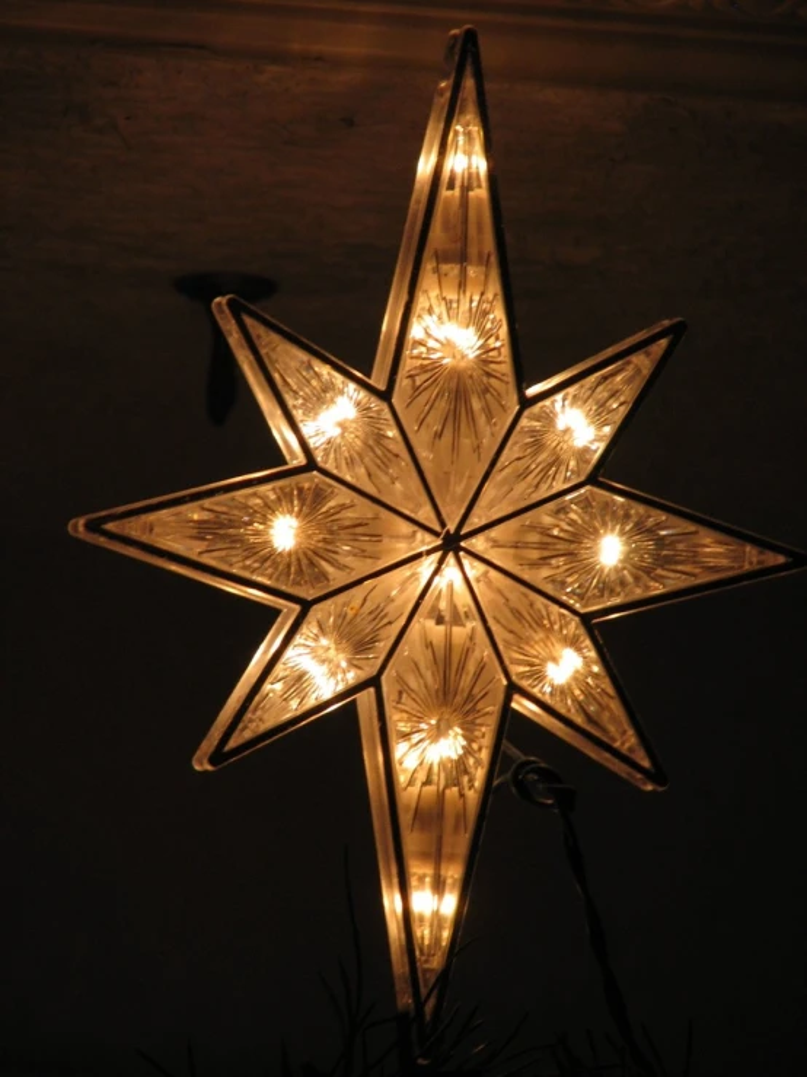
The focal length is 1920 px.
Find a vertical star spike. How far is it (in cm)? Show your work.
Pixel: (455, 302)
Endpoints: (450, 525), (463, 31)
Apparent size = sqrt((463 - 450)^2 + (525 - 31)^2) = 494 px
Real size: about 13.6 cm
Depth = focal length * real size / apparent size = 1920 * 13.6 / 494 = 52.9 cm
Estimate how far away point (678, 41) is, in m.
0.646
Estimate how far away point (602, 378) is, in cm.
53.9
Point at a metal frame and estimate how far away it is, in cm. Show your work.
Pixel: (443, 538)
Endpoints: (421, 1041), (458, 35)
Apparent size = sqrt((458 - 421)^2 + (1041 - 35)^2) = 1007 px
Real size: about 27.8 cm
Depth = focal length * real size / apparent size = 1920 * 27.8 / 1007 = 53.0 cm
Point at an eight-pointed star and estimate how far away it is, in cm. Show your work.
Pixel: (439, 542)
Endpoints: (417, 1001), (468, 32)
Apparent size = sqrt((468 - 417)^2 + (1001 - 32)^2) = 970 px
Real size: about 27.4 cm
Depth = focal length * real size / apparent size = 1920 * 27.4 / 970 = 54.2 cm
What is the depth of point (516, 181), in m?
0.690
